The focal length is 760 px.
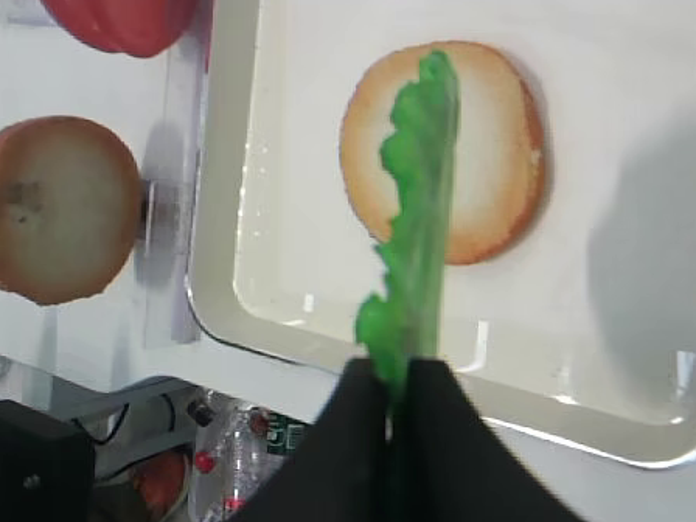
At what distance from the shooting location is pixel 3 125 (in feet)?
1.63

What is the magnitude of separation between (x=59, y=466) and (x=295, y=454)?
431mm

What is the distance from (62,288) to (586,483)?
26.3 cm

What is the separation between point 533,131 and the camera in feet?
1.00

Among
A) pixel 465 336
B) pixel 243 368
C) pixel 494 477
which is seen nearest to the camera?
pixel 494 477

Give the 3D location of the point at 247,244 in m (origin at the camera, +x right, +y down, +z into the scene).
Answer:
(-0.052, -0.009, 0.399)

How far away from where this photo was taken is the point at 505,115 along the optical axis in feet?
1.00

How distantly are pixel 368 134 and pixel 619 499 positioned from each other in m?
0.19

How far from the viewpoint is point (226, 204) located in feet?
1.30

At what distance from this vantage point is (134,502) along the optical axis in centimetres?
125.1

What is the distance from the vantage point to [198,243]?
1.270ft

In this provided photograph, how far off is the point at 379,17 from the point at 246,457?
37.24 inches

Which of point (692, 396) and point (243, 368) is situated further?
point (243, 368)

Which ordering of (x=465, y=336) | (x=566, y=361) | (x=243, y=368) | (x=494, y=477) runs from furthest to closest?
1. (x=243, y=368)
2. (x=465, y=336)
3. (x=566, y=361)
4. (x=494, y=477)

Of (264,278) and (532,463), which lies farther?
(264,278)

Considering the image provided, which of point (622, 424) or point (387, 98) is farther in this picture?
point (387, 98)

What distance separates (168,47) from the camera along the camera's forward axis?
38.5 cm

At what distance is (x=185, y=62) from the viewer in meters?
0.42

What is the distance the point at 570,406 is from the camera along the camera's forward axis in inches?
12.23

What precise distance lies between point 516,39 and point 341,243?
12.5 centimetres

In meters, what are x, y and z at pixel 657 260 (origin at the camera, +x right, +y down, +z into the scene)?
(0.122, 0.000, 0.291)

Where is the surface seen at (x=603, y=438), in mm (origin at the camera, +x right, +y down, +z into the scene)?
(99, 69, 290)
